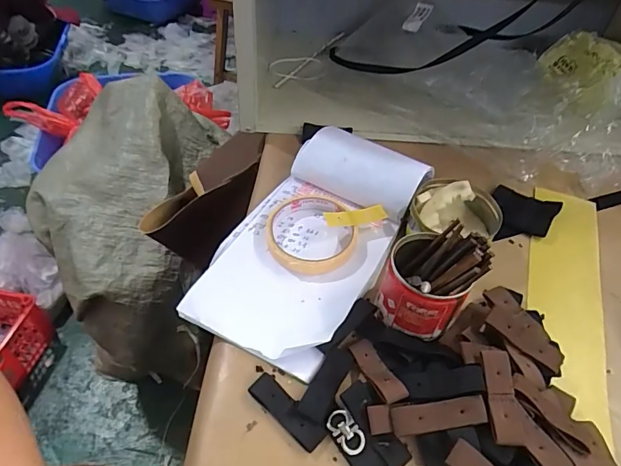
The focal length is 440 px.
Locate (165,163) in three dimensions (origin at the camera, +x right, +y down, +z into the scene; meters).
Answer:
(-0.296, -0.142, 0.890)

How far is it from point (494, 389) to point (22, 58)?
101.61 inches

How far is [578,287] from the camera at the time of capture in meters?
0.42

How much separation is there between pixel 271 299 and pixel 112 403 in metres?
0.85

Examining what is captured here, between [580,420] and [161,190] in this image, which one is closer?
[580,420]

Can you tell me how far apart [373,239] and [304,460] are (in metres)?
0.21

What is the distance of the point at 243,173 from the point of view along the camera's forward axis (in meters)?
0.58

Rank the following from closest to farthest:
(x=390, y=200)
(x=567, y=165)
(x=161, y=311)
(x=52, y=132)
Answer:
1. (x=390, y=200)
2. (x=567, y=165)
3. (x=161, y=311)
4. (x=52, y=132)

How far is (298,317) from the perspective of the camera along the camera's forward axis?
1.189ft

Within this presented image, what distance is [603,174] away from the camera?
1.683 ft

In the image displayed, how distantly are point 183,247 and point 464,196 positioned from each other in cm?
45.6

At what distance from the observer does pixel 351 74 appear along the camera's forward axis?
0.66m

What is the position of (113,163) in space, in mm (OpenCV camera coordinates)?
(-406, -142, 902)

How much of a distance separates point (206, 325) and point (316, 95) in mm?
411

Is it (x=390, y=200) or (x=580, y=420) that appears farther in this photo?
(x=390, y=200)

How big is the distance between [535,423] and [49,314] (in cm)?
118.4

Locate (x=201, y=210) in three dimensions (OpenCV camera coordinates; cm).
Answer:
(-16.1, -3.4, 64.5)

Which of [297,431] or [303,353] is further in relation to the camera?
[303,353]

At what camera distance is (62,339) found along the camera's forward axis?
1.14 metres

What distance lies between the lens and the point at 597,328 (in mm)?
389

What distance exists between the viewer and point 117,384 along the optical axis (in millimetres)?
1055

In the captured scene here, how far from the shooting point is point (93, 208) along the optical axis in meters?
0.86

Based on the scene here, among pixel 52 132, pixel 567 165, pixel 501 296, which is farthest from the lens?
pixel 52 132
